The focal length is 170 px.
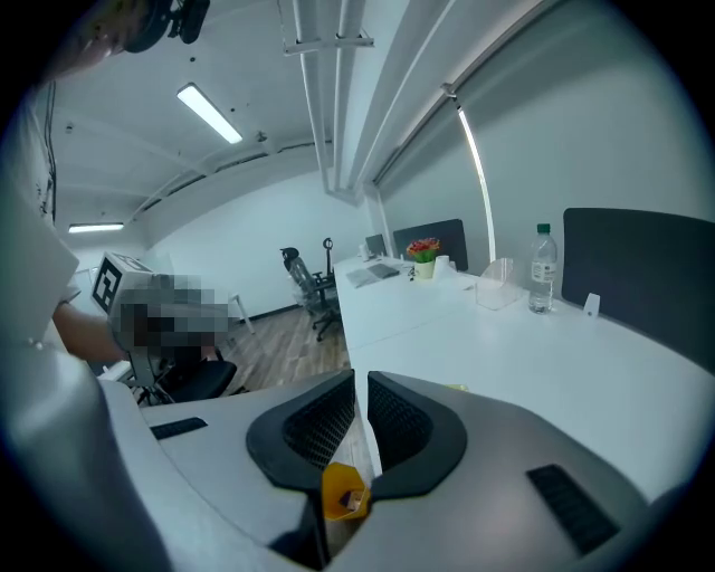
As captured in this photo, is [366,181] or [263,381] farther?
[366,181]

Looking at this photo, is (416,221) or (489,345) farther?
(416,221)

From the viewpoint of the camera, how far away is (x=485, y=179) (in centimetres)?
66.4

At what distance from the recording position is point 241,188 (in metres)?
2.602

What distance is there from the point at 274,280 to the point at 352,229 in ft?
5.954

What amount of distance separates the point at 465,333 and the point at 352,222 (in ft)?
10.119

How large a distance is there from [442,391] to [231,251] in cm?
381.9

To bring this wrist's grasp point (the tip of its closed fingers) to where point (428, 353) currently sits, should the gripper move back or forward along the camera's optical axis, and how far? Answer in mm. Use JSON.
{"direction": "forward", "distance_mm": 233}

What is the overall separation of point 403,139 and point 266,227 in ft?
8.930

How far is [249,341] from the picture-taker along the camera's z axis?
2388 mm

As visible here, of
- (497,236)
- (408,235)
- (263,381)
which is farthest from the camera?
(263,381)

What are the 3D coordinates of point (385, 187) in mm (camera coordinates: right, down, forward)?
(354, -1319, 1963)

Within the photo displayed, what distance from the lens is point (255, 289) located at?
308.6cm

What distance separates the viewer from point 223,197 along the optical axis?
8.424 ft

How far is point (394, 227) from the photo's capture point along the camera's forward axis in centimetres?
211.6

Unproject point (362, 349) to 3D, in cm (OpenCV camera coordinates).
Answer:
(1.1, 15.2, 41.9)

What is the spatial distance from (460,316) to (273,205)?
344.7 cm

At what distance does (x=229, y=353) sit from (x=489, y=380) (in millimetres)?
2993

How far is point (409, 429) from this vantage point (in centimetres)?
6.7

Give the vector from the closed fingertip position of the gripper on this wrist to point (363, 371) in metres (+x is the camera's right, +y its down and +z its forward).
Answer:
(0.018, 0.123, 0.237)

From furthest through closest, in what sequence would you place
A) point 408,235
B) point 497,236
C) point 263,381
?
point 263,381 → point 408,235 → point 497,236

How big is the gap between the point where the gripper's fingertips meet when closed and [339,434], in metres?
0.041

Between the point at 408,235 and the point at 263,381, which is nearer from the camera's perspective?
the point at 408,235

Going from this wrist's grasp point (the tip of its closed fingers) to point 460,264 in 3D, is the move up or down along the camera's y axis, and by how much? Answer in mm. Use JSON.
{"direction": "up", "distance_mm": 168}

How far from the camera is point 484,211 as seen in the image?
75.9cm

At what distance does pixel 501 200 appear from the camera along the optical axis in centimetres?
62.7

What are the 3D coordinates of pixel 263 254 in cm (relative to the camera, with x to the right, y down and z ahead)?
(-181.9, -68.2, 295.2)
